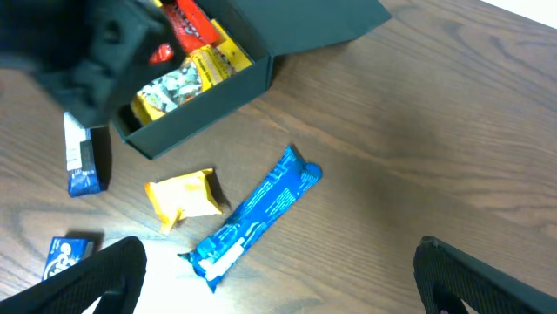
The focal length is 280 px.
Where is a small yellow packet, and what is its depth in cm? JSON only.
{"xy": [180, 196], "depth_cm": 32.3}
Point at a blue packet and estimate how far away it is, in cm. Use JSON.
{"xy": [292, 177], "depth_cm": 32.7}
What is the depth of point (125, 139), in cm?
27.9
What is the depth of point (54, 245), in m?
0.30
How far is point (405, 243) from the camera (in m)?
0.35
